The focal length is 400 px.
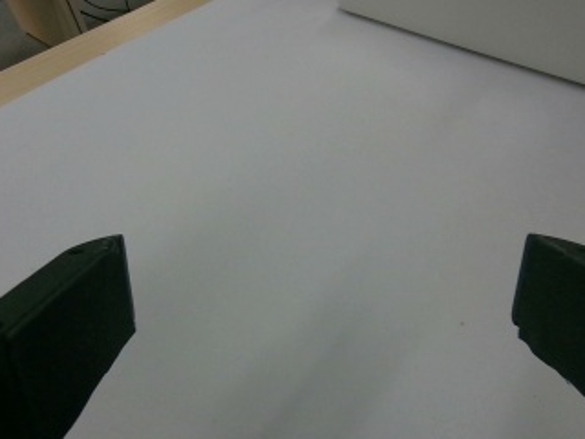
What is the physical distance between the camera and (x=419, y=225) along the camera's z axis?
0.227 m

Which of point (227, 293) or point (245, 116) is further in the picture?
point (245, 116)

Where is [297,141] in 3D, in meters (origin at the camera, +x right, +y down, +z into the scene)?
(0.003, -0.054, 0.276)

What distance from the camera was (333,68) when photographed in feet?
1.095

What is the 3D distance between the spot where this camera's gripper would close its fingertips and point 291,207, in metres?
0.125

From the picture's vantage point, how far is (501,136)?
274 mm

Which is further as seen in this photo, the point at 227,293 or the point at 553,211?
the point at 553,211

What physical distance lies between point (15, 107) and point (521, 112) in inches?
15.12

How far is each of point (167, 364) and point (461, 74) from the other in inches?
11.99

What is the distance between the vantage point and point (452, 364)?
0.582 feet

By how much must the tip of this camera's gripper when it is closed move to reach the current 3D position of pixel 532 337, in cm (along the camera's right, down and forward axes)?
(4.4, 1.9, -2.6)

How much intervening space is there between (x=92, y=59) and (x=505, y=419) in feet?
1.409

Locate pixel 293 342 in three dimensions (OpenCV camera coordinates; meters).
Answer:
(0.000, 0.057, 0.185)

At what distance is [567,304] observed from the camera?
7.8 centimetres

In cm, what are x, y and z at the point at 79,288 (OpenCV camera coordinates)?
(-3.9, 1.2, 7.2)

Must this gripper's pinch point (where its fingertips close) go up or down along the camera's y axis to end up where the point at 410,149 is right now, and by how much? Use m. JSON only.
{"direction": "up", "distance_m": 0.055}

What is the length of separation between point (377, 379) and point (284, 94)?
0.223m

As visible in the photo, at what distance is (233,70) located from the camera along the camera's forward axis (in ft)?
1.102

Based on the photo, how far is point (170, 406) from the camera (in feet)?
0.548

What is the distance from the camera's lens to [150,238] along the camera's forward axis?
0.224 meters

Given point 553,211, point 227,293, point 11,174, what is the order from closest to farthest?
point 227,293
point 553,211
point 11,174

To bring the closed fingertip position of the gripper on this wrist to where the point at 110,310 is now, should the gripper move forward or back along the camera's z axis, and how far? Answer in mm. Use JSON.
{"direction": "back", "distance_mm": 33}

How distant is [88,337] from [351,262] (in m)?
0.155

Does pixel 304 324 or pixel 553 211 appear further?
pixel 553 211

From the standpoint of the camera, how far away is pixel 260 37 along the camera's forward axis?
37.1 centimetres

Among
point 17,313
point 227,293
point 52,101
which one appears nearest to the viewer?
point 17,313

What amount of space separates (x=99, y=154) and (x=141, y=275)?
0.359ft
